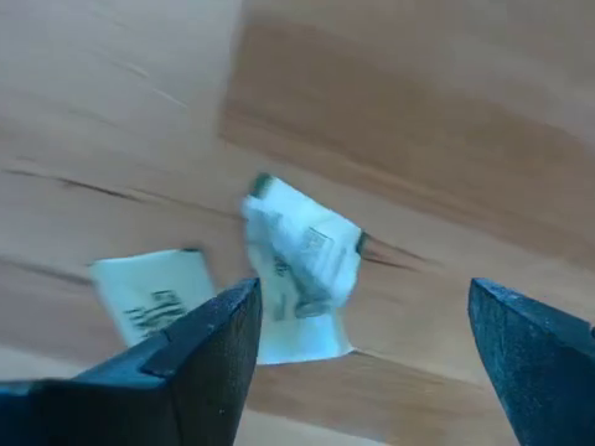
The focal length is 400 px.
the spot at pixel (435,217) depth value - 10.4 cm
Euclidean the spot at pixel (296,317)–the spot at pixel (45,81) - 8.5 cm
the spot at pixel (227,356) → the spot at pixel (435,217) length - 6.2 cm
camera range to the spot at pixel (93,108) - 10.2 cm
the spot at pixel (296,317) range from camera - 11.2 cm
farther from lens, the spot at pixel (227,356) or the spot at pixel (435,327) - the spot at pixel (435,327)
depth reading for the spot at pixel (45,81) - 10.0 cm
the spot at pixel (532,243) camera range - 10.4 cm
